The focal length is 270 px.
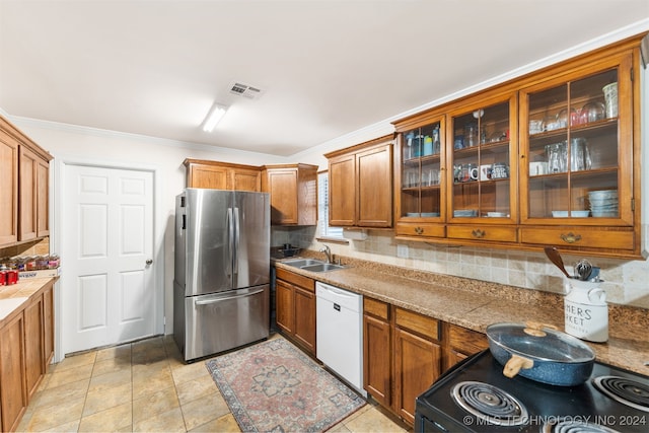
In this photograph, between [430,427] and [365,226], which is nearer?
[430,427]

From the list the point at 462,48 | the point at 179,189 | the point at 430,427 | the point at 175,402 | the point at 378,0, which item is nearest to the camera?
the point at 430,427

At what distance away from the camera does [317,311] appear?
271 cm

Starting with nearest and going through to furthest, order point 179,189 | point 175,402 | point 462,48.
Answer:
point 462,48 < point 175,402 < point 179,189

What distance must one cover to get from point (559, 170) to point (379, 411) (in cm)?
206

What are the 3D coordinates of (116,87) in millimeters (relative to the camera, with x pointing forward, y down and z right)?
(2100, -986, -1596)

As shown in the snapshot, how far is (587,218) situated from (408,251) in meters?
1.40

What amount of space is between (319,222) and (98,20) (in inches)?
115

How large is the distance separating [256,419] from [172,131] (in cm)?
298

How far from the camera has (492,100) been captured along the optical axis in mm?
1799

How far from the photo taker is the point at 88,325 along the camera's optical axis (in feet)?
10.1

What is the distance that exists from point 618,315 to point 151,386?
3424mm

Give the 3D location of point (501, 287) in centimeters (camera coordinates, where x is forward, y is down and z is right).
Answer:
(199, 52, 129)

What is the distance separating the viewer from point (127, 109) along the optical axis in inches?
98.4

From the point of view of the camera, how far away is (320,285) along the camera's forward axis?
2.67 metres

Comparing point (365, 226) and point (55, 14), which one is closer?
point (55, 14)

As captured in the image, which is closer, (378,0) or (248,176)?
(378,0)

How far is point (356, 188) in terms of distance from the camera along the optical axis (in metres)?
2.79

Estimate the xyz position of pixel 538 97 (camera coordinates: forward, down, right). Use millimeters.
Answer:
(1630, -705, 1275)

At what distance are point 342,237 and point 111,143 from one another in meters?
2.93

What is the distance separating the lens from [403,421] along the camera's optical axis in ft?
6.45

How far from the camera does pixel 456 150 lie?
2.01 metres

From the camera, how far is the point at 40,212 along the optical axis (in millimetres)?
2590
